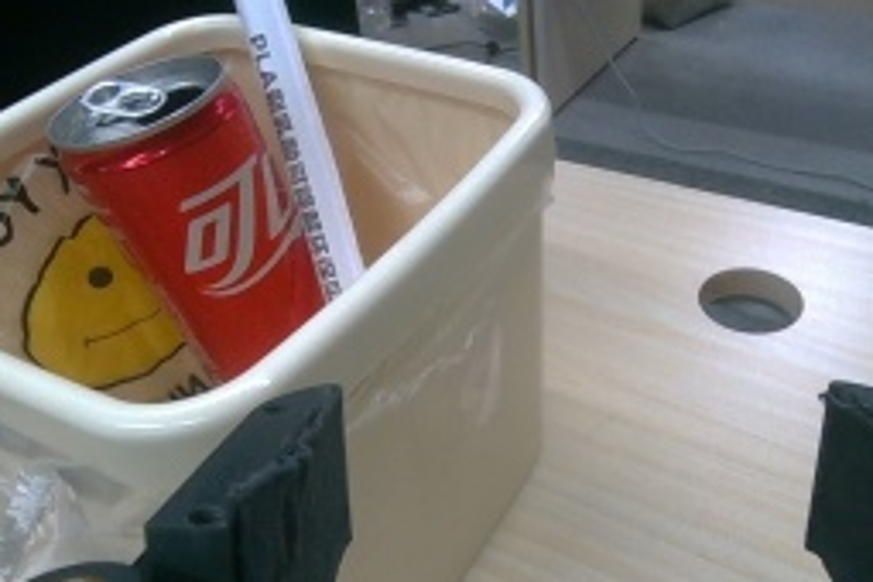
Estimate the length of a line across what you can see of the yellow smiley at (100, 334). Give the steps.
Real span ≈ 5.5 cm
Opposite edges: (45, 263), (133, 377)
Apparent span = √((133 - 45)² + (377 - 263)²) = 144 px
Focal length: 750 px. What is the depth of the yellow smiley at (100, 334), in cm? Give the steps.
Distance from the camera = focal length · real span / apparent span = 750 · 5.5 / 144 = 28.6 cm
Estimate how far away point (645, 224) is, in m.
0.415
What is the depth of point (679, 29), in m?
2.088
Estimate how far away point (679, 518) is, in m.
0.283
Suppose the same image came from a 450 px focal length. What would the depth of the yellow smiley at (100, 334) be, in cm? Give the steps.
Distance from the camera = focal length · real span / apparent span = 450 · 5.5 / 144 = 17.2 cm
